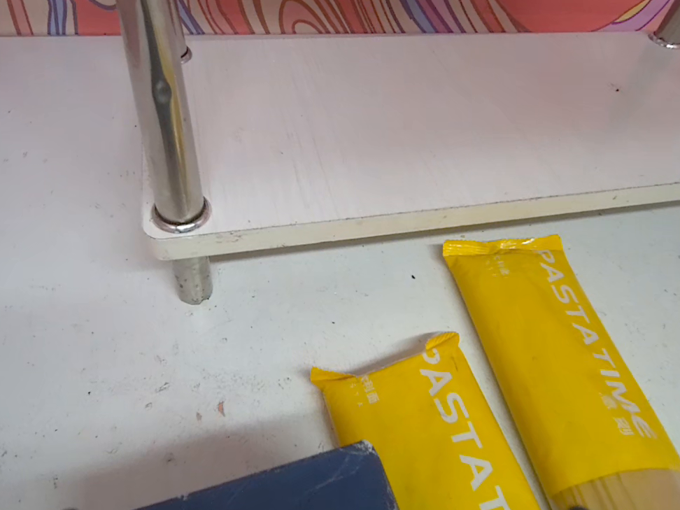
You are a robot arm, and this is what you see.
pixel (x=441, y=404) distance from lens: 9.5 in
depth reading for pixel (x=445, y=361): 10.2 in
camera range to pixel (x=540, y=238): 13.5 in
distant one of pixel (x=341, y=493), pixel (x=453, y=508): pixel (x=453, y=508)
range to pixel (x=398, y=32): 24.0 in
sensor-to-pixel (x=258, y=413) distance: 10.0 in
